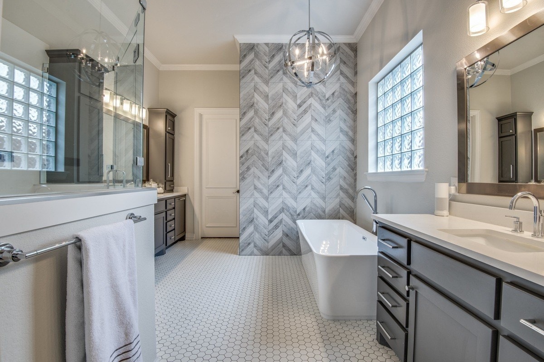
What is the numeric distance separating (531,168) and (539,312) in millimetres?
833

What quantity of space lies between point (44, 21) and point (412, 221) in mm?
2000

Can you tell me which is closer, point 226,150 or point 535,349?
point 535,349

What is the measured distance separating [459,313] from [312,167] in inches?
107

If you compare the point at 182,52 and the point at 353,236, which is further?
the point at 182,52

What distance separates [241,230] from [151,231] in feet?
7.15

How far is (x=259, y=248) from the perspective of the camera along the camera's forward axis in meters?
3.56

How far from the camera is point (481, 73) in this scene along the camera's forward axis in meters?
1.44

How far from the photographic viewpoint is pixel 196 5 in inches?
113

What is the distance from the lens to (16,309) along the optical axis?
2.06 feet

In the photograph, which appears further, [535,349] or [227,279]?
[227,279]

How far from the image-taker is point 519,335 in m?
0.70

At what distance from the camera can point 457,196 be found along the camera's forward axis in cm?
164

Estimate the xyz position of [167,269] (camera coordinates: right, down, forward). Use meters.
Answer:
(-1.28, 1.09, 3.02)

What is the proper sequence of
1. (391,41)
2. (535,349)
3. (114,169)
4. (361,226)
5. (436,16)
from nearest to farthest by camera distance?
(535,349), (114,169), (436,16), (391,41), (361,226)

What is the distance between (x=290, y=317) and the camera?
1985 millimetres

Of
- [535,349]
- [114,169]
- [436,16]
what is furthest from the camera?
[436,16]

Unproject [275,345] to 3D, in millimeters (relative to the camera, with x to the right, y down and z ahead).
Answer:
(23, 1115, 1658)

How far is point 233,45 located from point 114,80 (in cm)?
287

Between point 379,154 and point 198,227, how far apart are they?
3.25 m

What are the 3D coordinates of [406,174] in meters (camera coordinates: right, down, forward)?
(1.22, -0.06, 2.22)

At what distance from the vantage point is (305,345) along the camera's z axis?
166 centimetres

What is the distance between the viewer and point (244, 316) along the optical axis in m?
1.99
